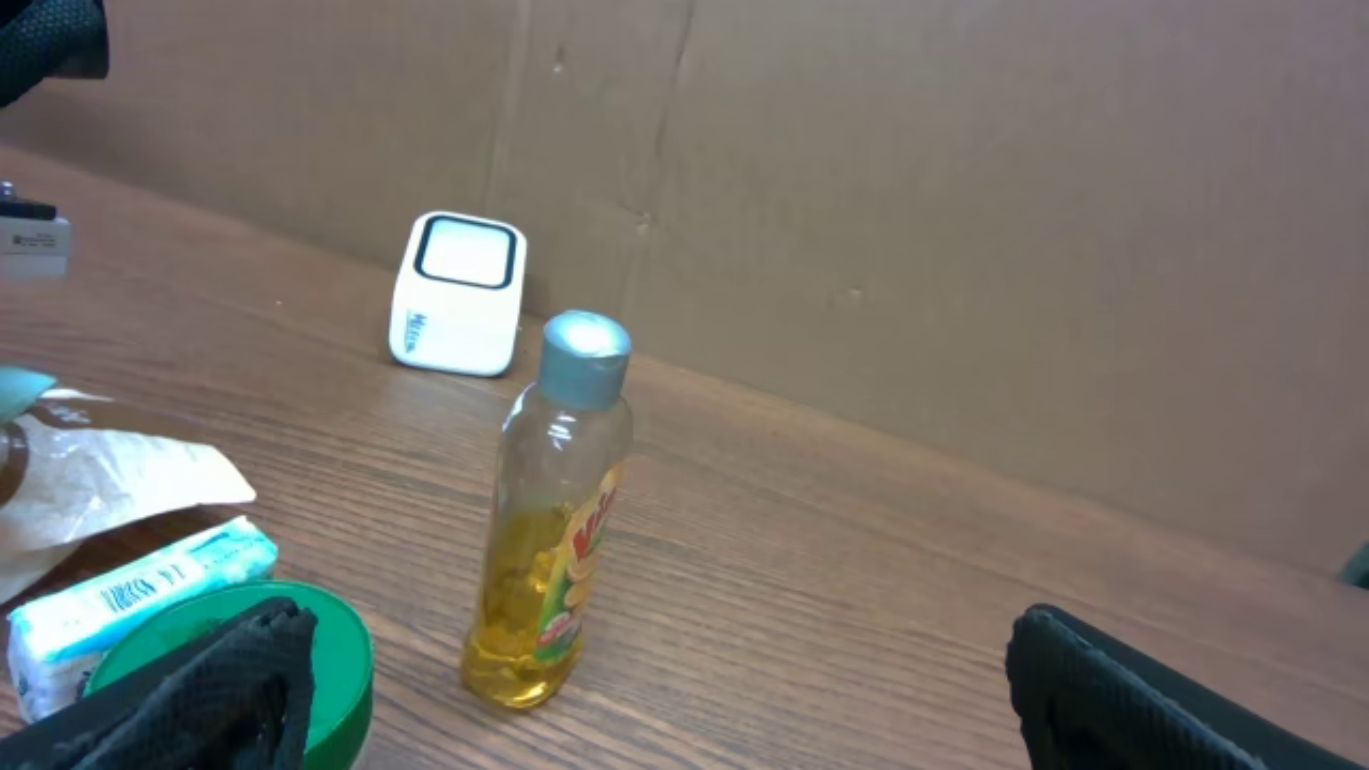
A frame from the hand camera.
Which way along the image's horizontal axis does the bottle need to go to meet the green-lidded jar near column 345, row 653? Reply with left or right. Left
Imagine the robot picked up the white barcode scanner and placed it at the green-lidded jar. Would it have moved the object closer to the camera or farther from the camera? Closer
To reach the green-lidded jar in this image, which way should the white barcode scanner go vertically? Down
